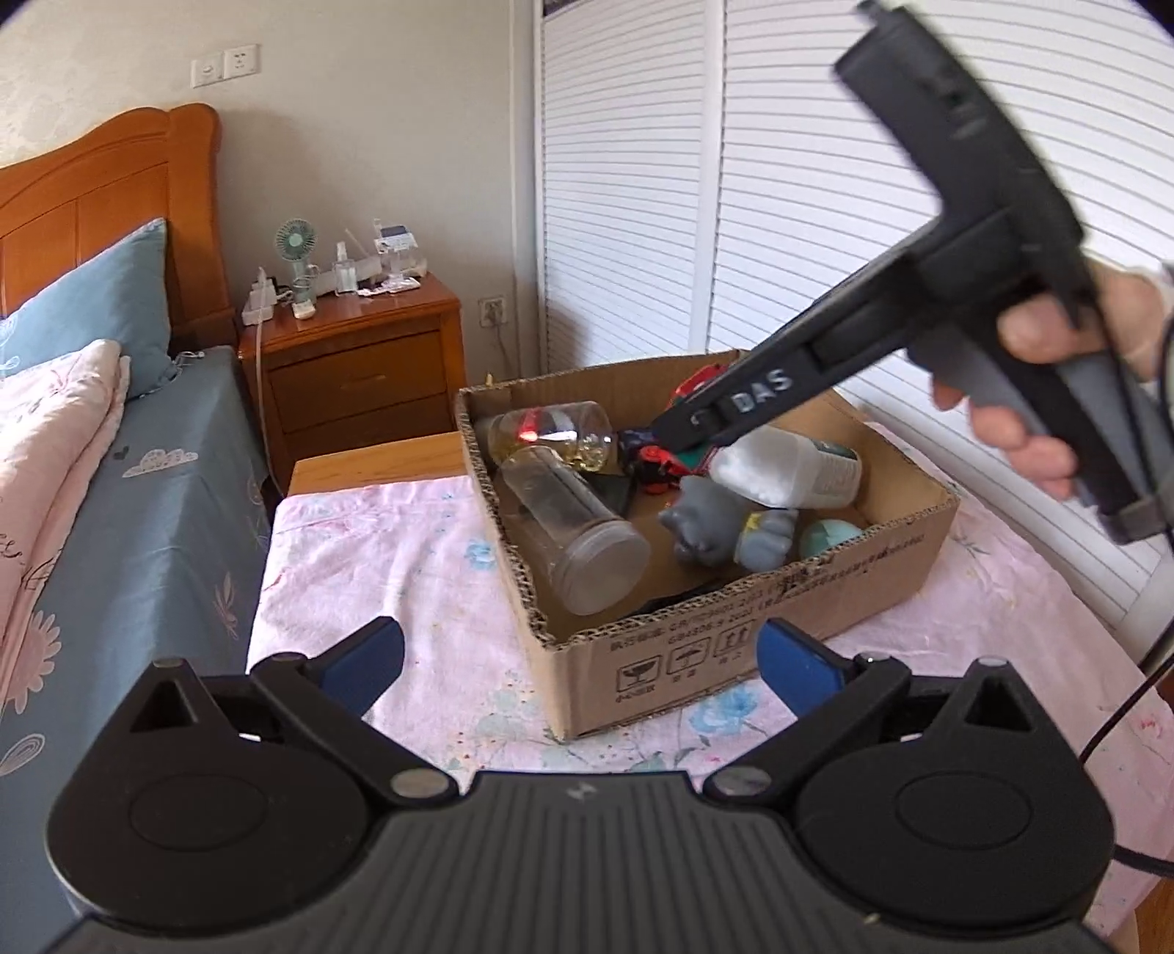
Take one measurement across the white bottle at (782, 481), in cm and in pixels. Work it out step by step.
Actual span ≈ 4.3 cm
Endpoints: (775, 508), (797, 433)
Apparent span = √((797 - 775)² + (508 - 433)²) = 78 px
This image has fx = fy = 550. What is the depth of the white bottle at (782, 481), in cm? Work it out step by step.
Depth = focal length · actual span / apparent span = 550 · 4.3 / 78 = 30.3 cm
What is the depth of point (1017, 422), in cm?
13.2
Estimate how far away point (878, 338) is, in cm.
12.9
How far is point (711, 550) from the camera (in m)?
0.286
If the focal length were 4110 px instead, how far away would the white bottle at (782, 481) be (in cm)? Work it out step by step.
Depth = focal length · actual span / apparent span = 4110 · 4.3 / 78 = 226.6 cm
